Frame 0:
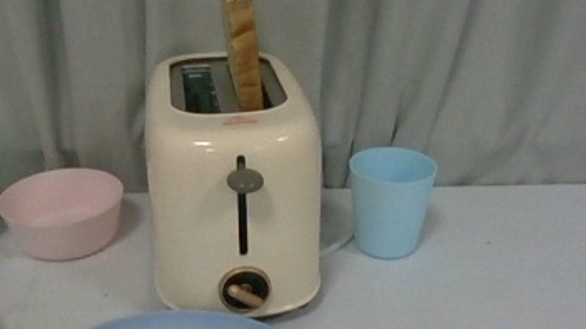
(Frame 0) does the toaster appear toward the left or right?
Left
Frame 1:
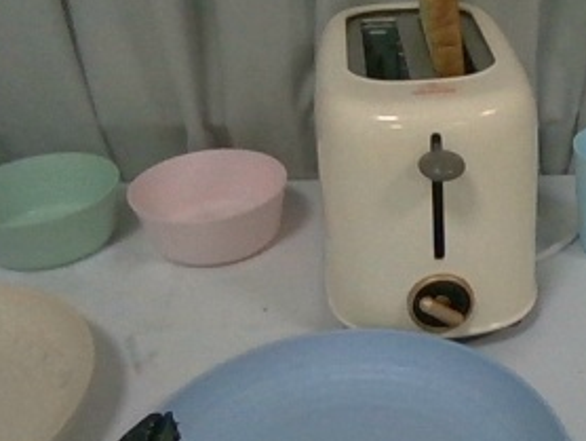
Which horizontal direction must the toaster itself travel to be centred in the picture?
Left
